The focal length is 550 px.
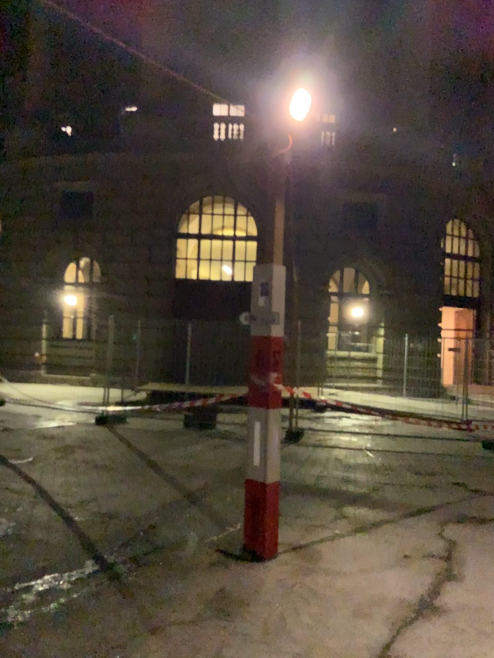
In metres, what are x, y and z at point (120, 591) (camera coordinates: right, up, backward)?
(-0.70, -1.51, -3.09)

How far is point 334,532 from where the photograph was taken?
14.4 feet

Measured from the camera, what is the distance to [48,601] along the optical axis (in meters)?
2.91

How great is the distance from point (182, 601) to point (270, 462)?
112 centimetres

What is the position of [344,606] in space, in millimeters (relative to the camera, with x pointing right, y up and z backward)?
(546, -1575, -3049)

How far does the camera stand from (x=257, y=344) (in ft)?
12.4

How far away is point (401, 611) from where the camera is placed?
3029 millimetres

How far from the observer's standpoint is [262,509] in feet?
12.3

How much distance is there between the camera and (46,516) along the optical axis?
4.22 metres

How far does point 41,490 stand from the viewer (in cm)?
486

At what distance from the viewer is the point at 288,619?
2.87 metres

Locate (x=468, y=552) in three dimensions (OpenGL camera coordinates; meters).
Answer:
(1.63, -1.70, -4.05)

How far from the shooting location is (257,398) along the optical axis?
12.5 feet

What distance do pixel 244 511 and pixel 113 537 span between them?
96 cm
